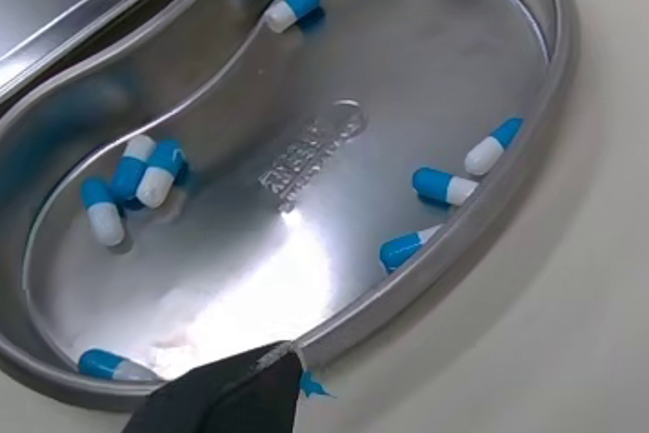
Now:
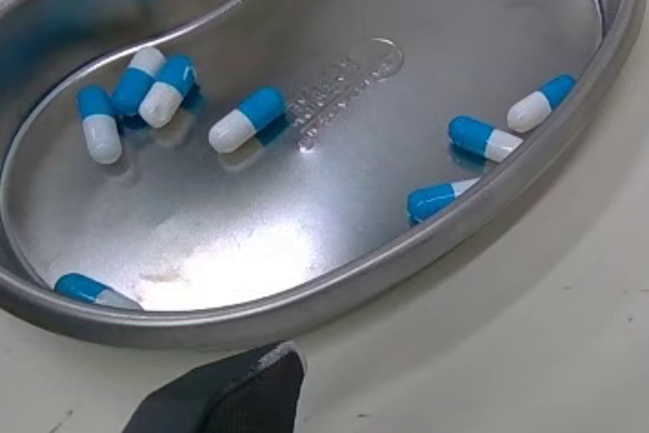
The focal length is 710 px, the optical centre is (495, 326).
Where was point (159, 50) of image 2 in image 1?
[148, 136]
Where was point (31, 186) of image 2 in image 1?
[50, 273]
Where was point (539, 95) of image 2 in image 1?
[491, 139]
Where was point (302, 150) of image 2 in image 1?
[283, 214]
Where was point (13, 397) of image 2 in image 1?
out of view
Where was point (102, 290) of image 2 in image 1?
[120, 361]
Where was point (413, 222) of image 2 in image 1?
[388, 271]
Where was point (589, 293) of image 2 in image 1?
[551, 320]
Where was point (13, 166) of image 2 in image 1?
[33, 256]
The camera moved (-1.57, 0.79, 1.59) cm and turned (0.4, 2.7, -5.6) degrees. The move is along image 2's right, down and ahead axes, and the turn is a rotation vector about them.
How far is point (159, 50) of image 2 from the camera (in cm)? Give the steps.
Same point in image 1: (148, 136)
Lens distortion: small
Corrected for the turn = (148, 136) rotated by (-0.4, -2.7, 5.6) degrees = (127, 101)
Parallax in y = 101 - 50 = 51 px
Pixels from centre = 101 - 326 = -225 px
Depth = (focal length * move down - pixels from centre * move ahead) / parallax = (710 * 0.79 - (-225) * 1.59) / 51 = (560.9 - (-357.75)) / 51 = 918.65 / 51 = 18.0 cm
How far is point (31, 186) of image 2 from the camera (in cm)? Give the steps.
Same point in image 1: (50, 273)
Lens distortion: small
Corrected for the turn = (50, 273) rotated by (-0.4, -2.7, 5.6) degrees = (10, 230)
Parallax in y = 230 - 186 = 44 px
Pixels from centre = 230 - 326 = -96 px
Depth = (focal length * move down - pixels from centre * move ahead) / parallax = (710 * 0.79 - (-96) * 1.59) / 44 = (560.9 - (-152.64)) / 44 = 713.54 / 44 = 16.2 cm
